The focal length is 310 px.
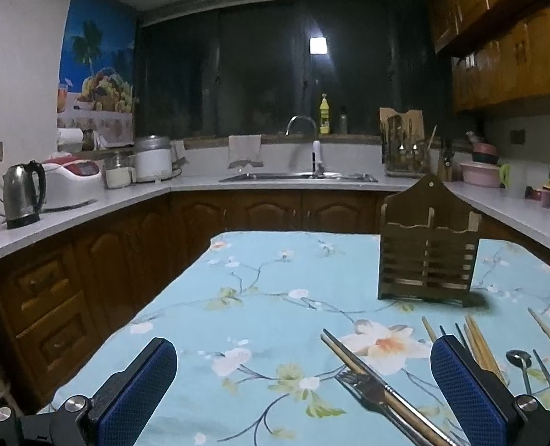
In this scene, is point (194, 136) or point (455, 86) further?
point (194, 136)

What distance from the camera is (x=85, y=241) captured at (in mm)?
993

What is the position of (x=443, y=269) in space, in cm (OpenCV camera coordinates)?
(23.8, 6.3, 38.7)

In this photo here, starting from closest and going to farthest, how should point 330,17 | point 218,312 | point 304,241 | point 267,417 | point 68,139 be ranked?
point 267,417 → point 218,312 → point 304,241 → point 68,139 → point 330,17

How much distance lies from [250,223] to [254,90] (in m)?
1.11

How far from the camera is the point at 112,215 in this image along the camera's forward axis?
45.56 inches

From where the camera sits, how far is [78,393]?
0.23 metres

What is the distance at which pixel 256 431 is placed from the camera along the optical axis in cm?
21.0

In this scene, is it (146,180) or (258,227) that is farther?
(146,180)

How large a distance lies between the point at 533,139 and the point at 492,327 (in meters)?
1.54

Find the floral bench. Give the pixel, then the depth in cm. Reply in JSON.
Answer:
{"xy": [241, 322], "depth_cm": 38.2}

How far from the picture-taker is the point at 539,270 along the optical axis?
1.532 feet

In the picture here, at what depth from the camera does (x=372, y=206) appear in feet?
4.62

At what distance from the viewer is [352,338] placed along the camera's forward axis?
1.104 ft

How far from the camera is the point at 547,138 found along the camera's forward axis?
105.5 cm

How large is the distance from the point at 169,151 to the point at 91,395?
6.142ft

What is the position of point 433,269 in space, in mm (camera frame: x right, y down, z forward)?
(223, 63, 392)

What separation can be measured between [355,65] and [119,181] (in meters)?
1.72
